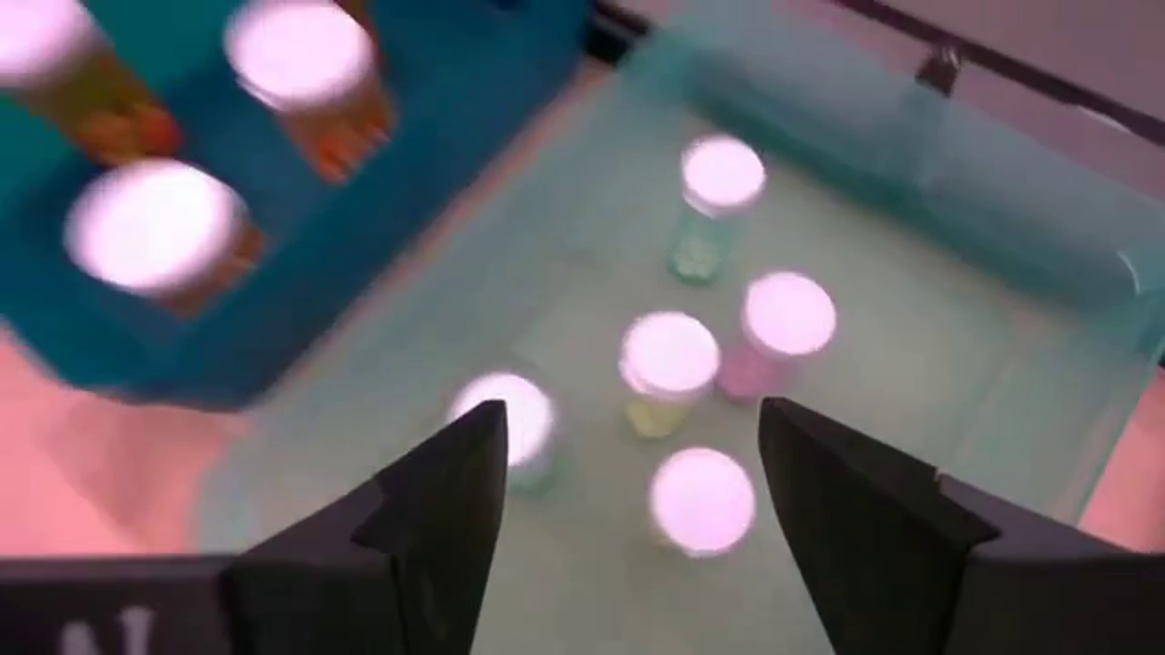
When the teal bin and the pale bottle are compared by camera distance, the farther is the teal bin.
